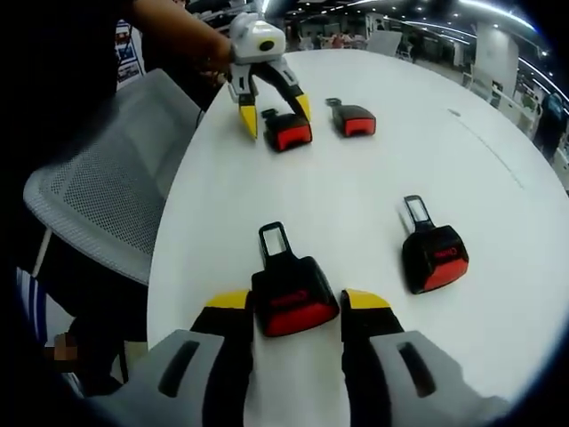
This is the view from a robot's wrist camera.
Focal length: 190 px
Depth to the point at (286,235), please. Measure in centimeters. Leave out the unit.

15.5

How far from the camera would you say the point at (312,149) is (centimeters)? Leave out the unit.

23.4

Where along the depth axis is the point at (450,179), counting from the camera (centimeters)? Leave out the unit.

17.1

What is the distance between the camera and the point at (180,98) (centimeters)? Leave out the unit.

36.3

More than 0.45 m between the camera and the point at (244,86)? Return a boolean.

False

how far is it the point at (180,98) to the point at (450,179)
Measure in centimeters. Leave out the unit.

58.1

